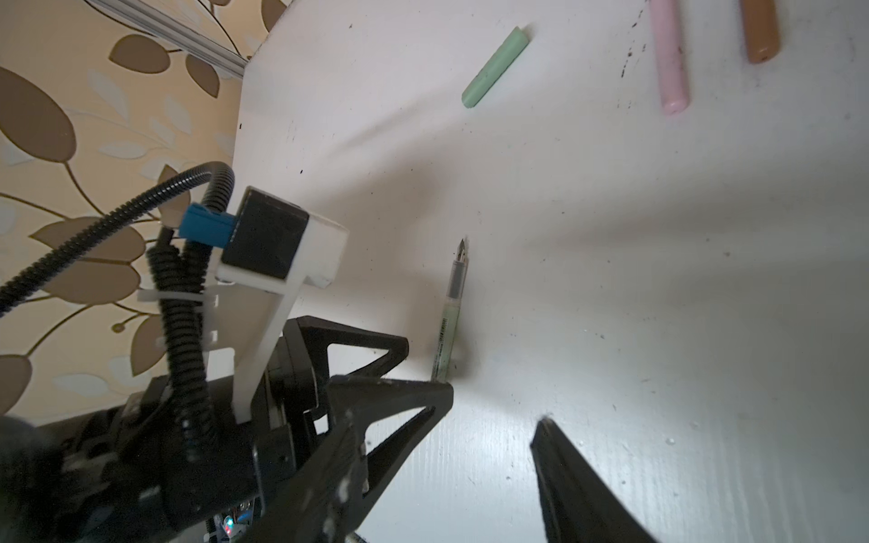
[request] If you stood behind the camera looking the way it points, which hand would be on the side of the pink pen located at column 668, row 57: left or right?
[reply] right
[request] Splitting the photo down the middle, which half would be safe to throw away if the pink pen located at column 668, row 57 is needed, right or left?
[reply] left
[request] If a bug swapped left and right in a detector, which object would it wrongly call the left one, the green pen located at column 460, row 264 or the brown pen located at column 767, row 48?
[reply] the brown pen
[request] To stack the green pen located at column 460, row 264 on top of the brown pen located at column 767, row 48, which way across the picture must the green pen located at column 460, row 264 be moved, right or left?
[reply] right
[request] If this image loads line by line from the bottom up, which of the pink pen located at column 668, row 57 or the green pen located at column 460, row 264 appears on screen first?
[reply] the green pen
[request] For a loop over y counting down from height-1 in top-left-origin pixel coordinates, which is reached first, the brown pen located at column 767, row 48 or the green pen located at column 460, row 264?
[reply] the green pen
